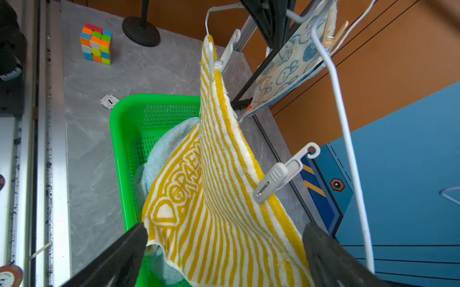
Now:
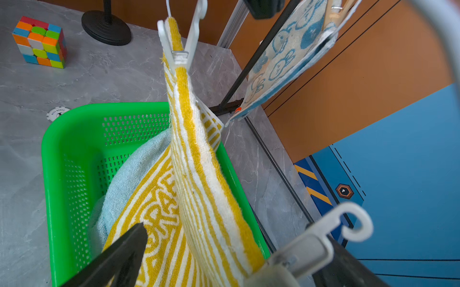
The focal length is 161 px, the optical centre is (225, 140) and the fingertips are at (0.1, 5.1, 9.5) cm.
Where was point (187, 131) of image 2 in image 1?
[222, 110]
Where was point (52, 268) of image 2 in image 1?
[122, 200]
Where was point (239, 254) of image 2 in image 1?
[252, 175]
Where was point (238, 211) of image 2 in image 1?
[252, 154]
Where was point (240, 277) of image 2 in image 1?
[251, 191]
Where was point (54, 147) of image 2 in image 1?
[117, 122]
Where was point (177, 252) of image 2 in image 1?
[197, 208]
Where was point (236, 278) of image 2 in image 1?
[248, 193]
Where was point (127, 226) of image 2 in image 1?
[163, 184]
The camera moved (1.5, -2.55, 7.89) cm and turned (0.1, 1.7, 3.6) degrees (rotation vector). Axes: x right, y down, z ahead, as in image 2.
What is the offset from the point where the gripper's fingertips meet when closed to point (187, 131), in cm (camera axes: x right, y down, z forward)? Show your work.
Match in image 1: (222, 110)
Lens distortion: small
With the camera's turn undone = (222, 110) rotated by (-0.1, -1.7, -3.6) degrees = (215, 111)
Shift in x = 215 − 187 = 28 px
Pixels from centre = 215 − 225 = -10 px
Depth = (focal length × move right − pixels from centre × move ahead) ÷ shift = (161 × 1.5 − (-10) × 7.89) ÷ 28 = (241.5 − (-78.9)) ÷ 28 = 320.4 ÷ 28 = 11.4 cm
Right of the camera = (x − centre x) × depth ÷ focal length = (187 − 225) × 11.4 ÷ 161 = -2.7 cm
Down from the camera = (y − centre y) × depth ÷ focal length = (131 − 140) × 11.4 ÷ 161 = -0.6 cm
Offset = (right, down, depth) − fingertips = (-2.7, -0.6, 11.4) − (0.1, 5.1, 9.5) = (-2.8, -5.7, 1.9) cm
Between the fingers? no
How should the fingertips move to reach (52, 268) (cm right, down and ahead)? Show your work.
Match in image 1: (122, 200)
Lens distortion: small
With the camera's turn undone = (122, 200) rotated by (-0.1, -1.7, -3.6) degrees = (119, 208)
Shift in x = 119 − 52 = 67 px
Pixels from centre = 119 − 225 = -106 px
Depth = (focal length × move right − pixels from centre × move ahead) ÷ shift = (161 × 1.5 − (-106) × 7.89) ÷ 67 = (241.5 − (-836.34)) ÷ 67 = 1077.84 ÷ 67 = 16.1 cm
Right of the camera ≈ -17.3 cm
Down from the camera ≈ 12.0 cm
Offset = (right, down, depth) − fingertips = (-17.3, 12.0, 16.1) − (0.1, 5.1, 9.5) = (-17.4, 6.9, 6.6) cm
Between the fingers? no
